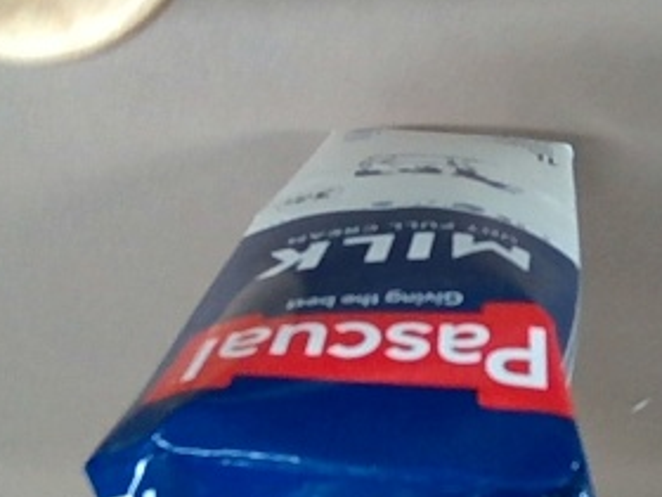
[request] dist the carton at (374,417) to point (176,195)? Use mm. Tell me briefly.
[reply] The distance is about 247 millimeters.
[request] Find the distance between the carton at (374,417) and the camera. Use mm. Tell me briefly.
[reply] Maybe 107 millimeters.
[request] What's the as-the-crow-flies distance from point (589,136) to point (518,143)? Use mm. Tell me briefly.
[reply] Just about 42 millimeters.
[request] What is the Euclidean distance between point (119,405) and point (256,188)? Use mm. Tell me briefly.
[reply] 104 millimeters
[request] Depth to point (589,136), please. Use mm. Tell me briefly.
[reply] The camera is 314 millimeters from point (589,136).
[request] distance camera point (57,334)
Use mm. Tell me briefly.
[reply] Looks like 364 millimeters.
[request] Point (119,405) — depth? Use mm. Tell me briefly.
[reply] 367 millimeters or so.
